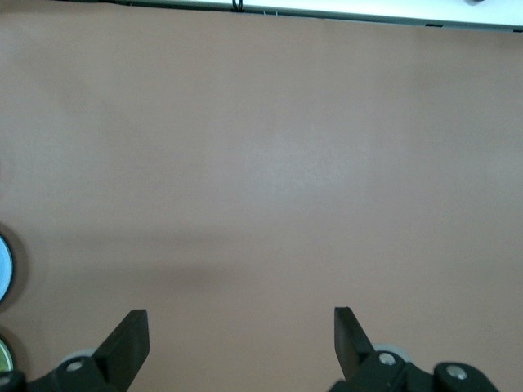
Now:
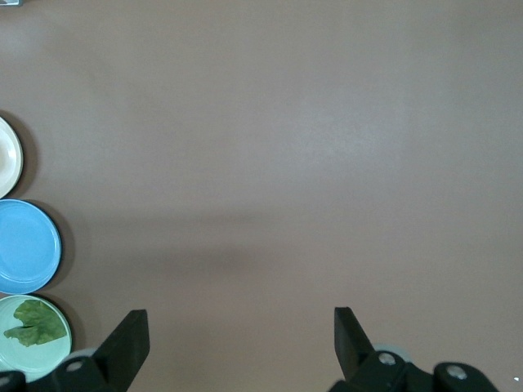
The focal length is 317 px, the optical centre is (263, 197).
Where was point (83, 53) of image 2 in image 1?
[58, 70]
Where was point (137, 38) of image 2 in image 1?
[117, 61]
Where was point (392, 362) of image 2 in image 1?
on the gripper
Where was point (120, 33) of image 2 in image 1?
[99, 54]
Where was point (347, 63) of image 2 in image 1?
[319, 103]
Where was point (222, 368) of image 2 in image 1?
out of view
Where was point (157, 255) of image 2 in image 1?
[120, 280]
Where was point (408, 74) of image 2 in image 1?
[373, 118]
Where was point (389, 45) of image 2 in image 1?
[357, 90]
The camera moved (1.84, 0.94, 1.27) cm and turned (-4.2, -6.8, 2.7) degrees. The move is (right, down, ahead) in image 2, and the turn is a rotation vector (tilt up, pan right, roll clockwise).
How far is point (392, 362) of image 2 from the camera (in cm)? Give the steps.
In image 1: it moves with the camera, so can't triangulate
Depth by eye ≈ 10.1 cm
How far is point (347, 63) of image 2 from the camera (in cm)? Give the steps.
In image 1: (319, 103)
Lens distortion: small
Corrected for the turn = (319, 103) rotated by (4.2, 6.8, -2.7) degrees = (355, 70)
Shift in x = 355 - 347 = 8 px, too small to triangulate
Depth by eye ≈ 59.6 cm
